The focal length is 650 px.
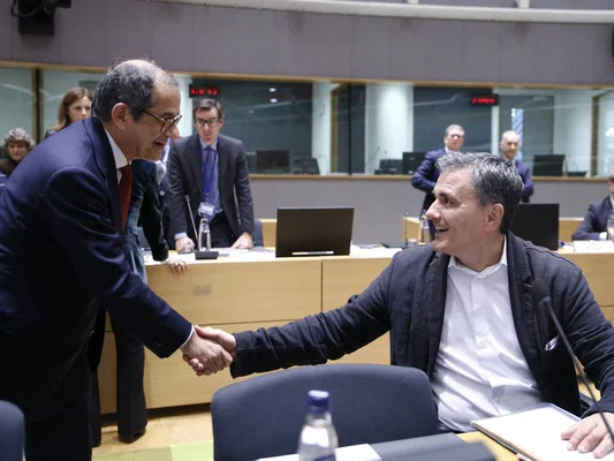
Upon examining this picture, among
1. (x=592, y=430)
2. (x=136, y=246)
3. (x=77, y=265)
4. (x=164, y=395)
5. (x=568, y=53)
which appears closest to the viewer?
(x=592, y=430)

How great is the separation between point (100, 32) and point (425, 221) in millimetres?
4658

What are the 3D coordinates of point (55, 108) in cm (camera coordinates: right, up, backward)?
(-286, 138, -742)

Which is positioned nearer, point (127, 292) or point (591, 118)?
point (127, 292)

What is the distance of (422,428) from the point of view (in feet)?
4.65

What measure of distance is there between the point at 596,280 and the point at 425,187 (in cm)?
208

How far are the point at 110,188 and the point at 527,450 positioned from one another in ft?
4.01

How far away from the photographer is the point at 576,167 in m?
8.46

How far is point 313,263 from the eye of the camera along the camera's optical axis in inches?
139

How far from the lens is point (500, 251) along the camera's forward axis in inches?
72.3

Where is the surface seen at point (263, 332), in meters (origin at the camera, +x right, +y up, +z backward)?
(-0.12, -0.28, -1.80)

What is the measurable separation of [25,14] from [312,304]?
199 inches

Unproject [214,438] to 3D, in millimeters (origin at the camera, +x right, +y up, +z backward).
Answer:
(-180, -407, -1271)

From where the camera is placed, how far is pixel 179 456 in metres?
3.01

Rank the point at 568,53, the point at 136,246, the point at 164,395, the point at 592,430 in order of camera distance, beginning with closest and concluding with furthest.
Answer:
the point at 592,430 < the point at 136,246 < the point at 164,395 < the point at 568,53

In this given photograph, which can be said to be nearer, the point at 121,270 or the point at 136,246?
the point at 121,270

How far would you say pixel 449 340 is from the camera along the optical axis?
1759 millimetres

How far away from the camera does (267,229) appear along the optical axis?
599 cm

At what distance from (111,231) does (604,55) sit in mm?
8022

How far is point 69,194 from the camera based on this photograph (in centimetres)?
164

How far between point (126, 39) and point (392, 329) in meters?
6.36

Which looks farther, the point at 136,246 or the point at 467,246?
the point at 136,246

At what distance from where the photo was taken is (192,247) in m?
3.81
